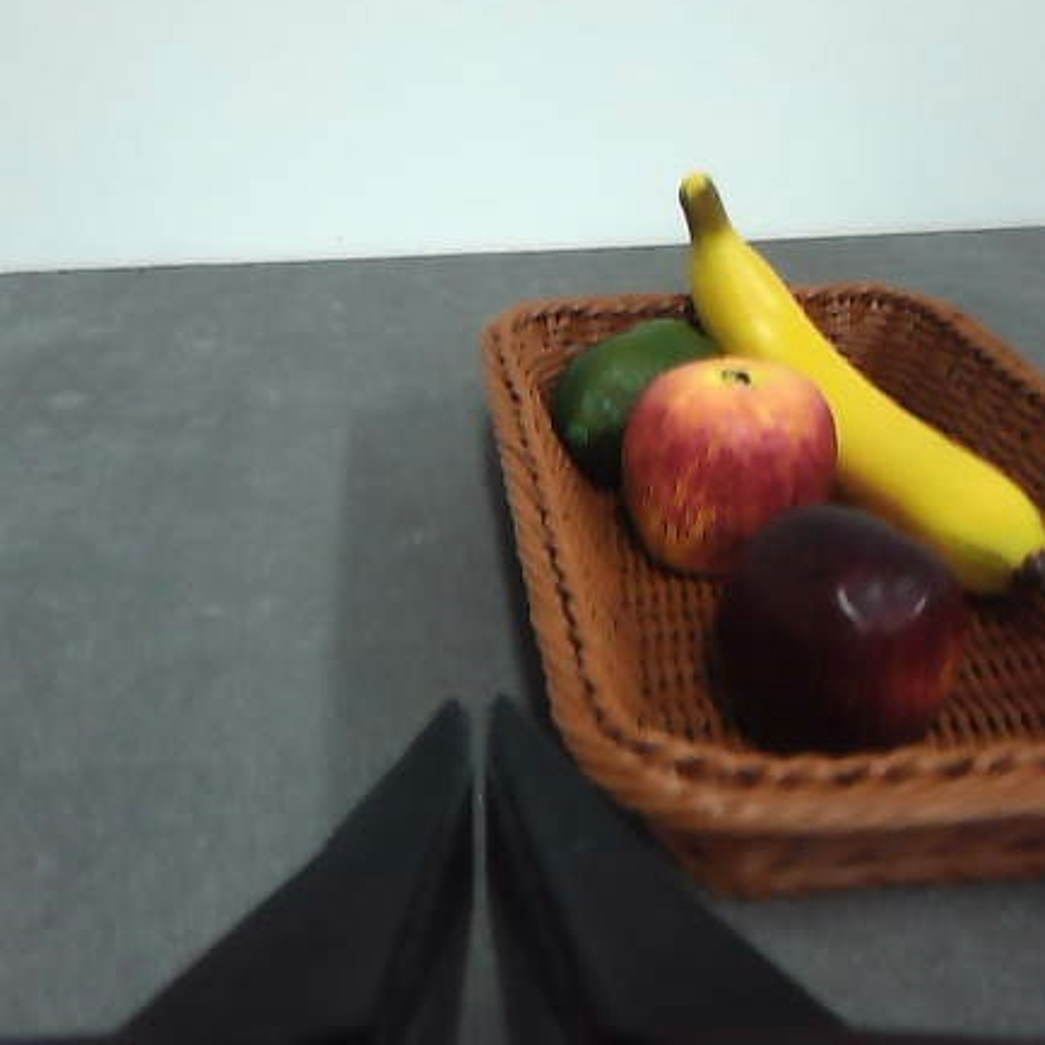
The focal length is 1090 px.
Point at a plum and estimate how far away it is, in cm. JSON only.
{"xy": [841, 624], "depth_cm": 26.8}
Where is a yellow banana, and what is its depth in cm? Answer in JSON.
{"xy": [863, 422], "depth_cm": 38.1}
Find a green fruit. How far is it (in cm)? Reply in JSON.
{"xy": [620, 384], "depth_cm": 40.0}
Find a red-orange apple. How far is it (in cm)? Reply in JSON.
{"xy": [728, 456], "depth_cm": 33.4}
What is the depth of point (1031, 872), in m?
0.26
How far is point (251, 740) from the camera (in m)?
0.32
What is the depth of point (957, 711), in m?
0.31
